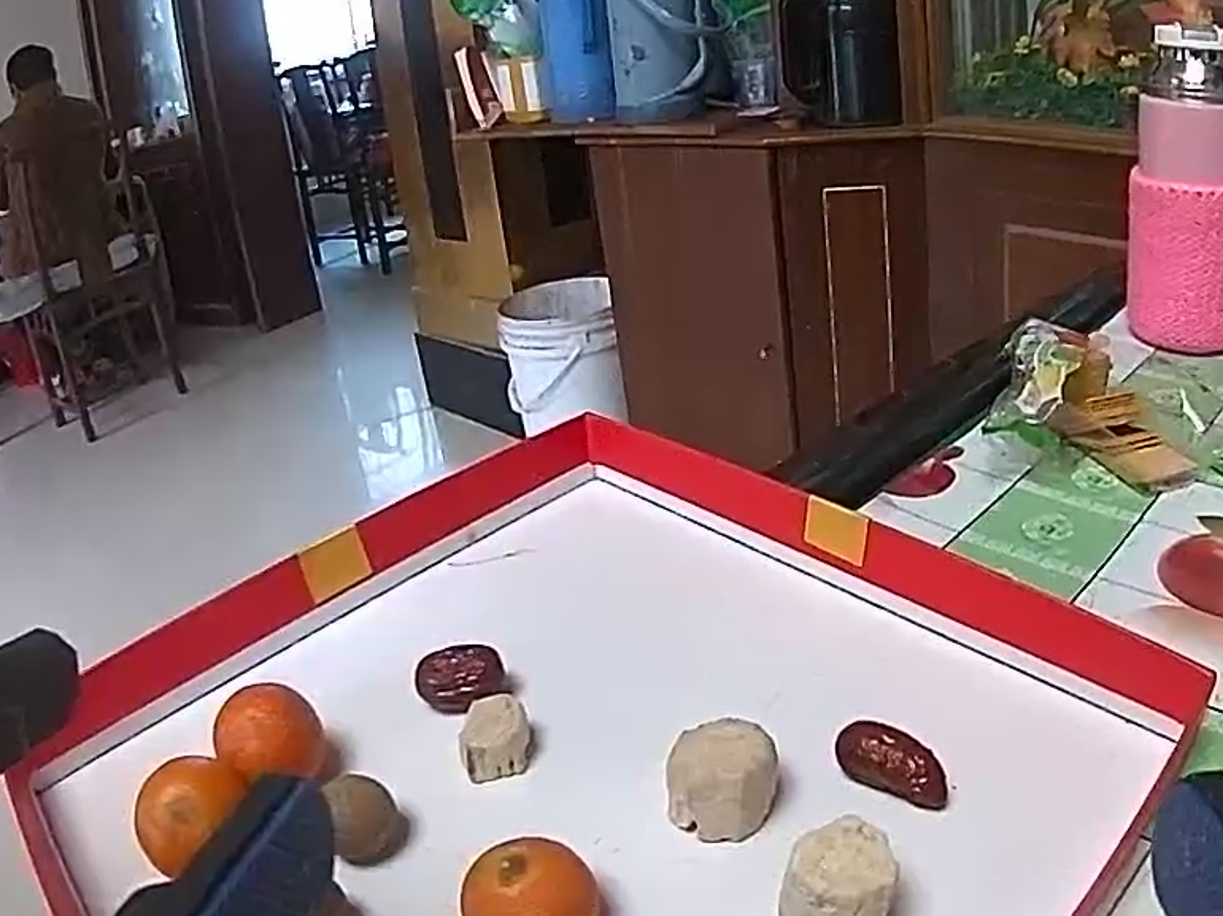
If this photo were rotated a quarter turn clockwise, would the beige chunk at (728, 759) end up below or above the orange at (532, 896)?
below
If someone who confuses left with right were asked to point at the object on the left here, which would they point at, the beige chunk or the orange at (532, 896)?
the beige chunk
